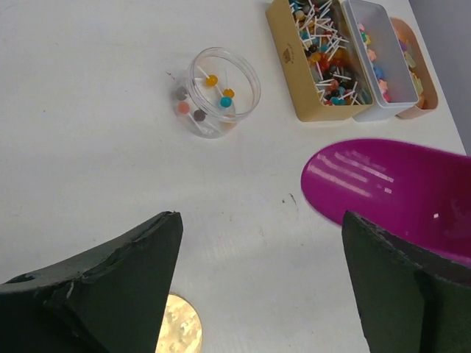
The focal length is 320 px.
Wider than 25 cm? I mean the jar located at <216, 91>.
a) Yes b) No
Answer: b
Camera-to-magenta scoop located at <459, 204> range?
a) 10 cm b) 17 cm c) 6 cm
Answer: b
I'd like to know the distance between the magenta scoop located at <459, 204> and the jar located at <216, 91>.
a) 17 cm b) 30 cm
Answer: b
Let me know the depth of the jar located at <216, 91>.
a) 11 cm b) 21 cm c) 39 cm
Answer: c
